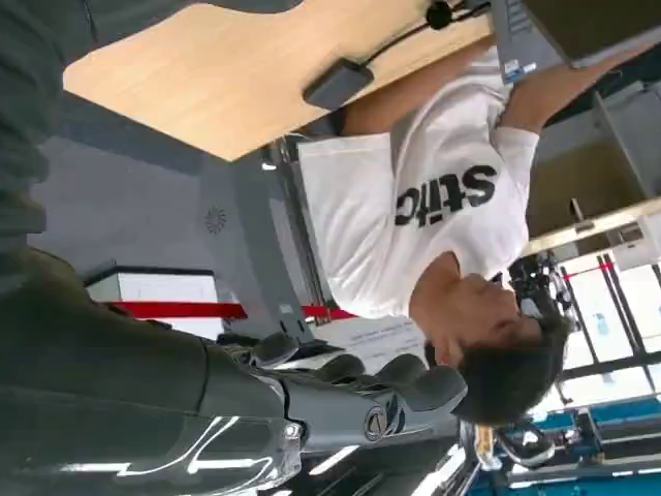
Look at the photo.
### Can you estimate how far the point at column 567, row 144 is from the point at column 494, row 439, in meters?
1.91 m.

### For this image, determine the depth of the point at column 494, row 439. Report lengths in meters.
1.98 m.

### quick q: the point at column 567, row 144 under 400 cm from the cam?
Yep.

